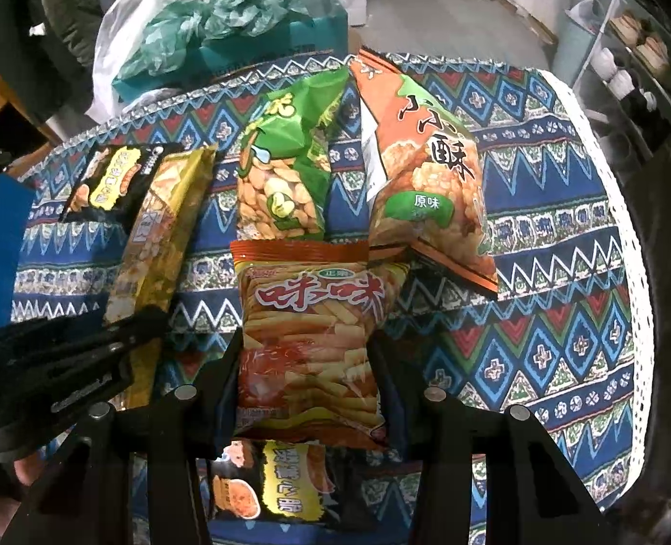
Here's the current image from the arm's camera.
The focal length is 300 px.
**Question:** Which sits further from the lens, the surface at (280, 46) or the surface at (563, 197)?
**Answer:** The surface at (280, 46)

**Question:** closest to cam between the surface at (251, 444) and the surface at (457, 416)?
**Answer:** The surface at (457, 416)

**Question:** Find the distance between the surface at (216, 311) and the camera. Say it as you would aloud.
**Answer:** Seven inches

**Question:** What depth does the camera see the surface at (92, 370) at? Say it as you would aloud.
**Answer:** Three inches

